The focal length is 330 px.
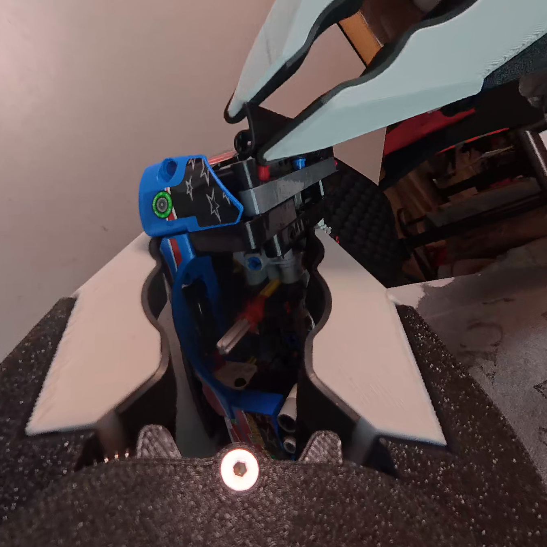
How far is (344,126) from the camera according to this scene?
0.097 metres

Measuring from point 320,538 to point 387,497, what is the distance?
12 mm

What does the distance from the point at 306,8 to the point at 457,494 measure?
0.366ft

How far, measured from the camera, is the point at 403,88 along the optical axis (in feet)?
0.304

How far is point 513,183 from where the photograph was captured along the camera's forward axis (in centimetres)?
163.6

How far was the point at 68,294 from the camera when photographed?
0.494 ft

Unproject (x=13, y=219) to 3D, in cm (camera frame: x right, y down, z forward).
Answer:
(-12.4, -2.6, 14.0)

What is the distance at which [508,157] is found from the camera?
3.248 metres

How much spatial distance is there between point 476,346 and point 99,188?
0.276 meters

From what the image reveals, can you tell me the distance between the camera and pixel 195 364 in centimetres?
12.2

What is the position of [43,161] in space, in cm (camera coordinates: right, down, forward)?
(-12.2, -6.0, 15.6)

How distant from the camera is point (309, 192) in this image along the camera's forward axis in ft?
0.448

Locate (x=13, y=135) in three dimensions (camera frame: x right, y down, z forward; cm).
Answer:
(-13.3, -7.1, 14.8)

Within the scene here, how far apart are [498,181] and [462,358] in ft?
10.990

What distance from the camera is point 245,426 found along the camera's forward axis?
0.429ft

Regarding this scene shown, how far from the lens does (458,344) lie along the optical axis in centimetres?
26.7

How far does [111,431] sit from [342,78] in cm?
53.8

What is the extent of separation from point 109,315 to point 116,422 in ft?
0.100
